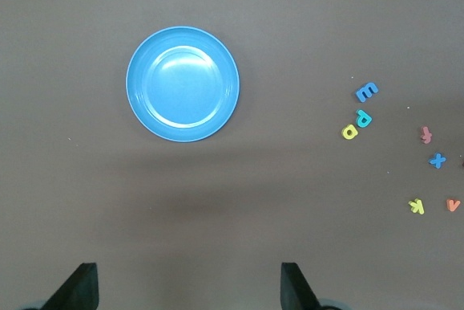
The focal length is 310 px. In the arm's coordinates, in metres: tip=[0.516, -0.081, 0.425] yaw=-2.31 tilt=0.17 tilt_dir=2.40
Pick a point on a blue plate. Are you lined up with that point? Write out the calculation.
Blue plate: pixel (183, 84)
Where the gripper would land: (204, 128)
Error right in the image ~ -0.037 m
Error up in the image ~ 0.079 m
Image right, in the arm's axes = (cos(yaw), sin(yaw)) = (cos(-2.31), sin(-2.31)) = (-0.674, -0.739)
Image up, in the arm's axes = (-sin(yaw), cos(yaw)) = (0.739, -0.674)
Move = error right * image right + error up * image up = -0.037 * (-0.674, -0.739) + 0.079 * (0.739, -0.674) = (0.083, -0.026) m
Goal = tip + move = (0.516, -0.081) + (0.083, -0.026) = (0.599, -0.107) m
Distance to move = sqrt(0.083**2 + (-0.026)**2) = 0.087 m
Lined up (within 0.02 m)? 0.087 >= 0.02, so no
